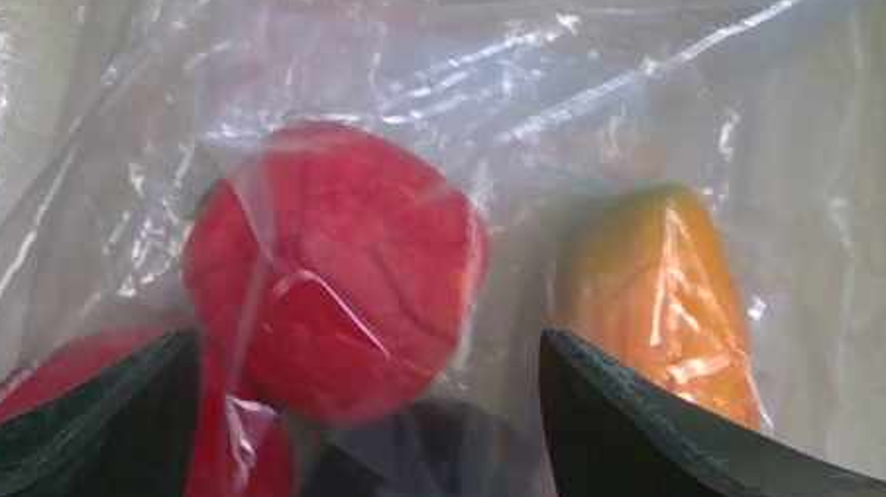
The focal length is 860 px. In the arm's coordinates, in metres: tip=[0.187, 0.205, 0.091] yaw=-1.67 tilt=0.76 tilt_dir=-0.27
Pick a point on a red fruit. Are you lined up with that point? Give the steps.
Red fruit: at (364, 281)
Going straight down, the gripper lands at: (352, 313)
Error right in the image ~ 0.002 m
Error up in the image ~ 0.006 m
Image right, in the arm's axes = (cos(yaw), sin(yaw)) = (cos(-1.67), sin(-1.67)) = (-0.099, -0.995)
Image up, in the arm's axes = (-sin(yaw), cos(yaw)) = (0.995, -0.099)
Move = error right * image right + error up * image up = 0.002 * (-0.099, -0.995) + 0.006 * (0.995, -0.099) = (0.006, -0.003) m
Target = tip + move = (0.187, 0.205) + (0.006, -0.003) = (0.193, 0.202) m
Distance to move = sqrt(0.006**2 + (-0.003)**2) = 0.007 m
Lined up (within 0.02 m)? 0.007 < 0.02, so yes
